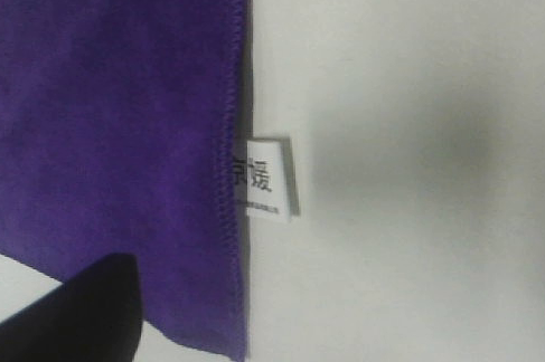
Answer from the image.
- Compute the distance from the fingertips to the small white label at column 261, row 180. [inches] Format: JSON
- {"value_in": 1.8}
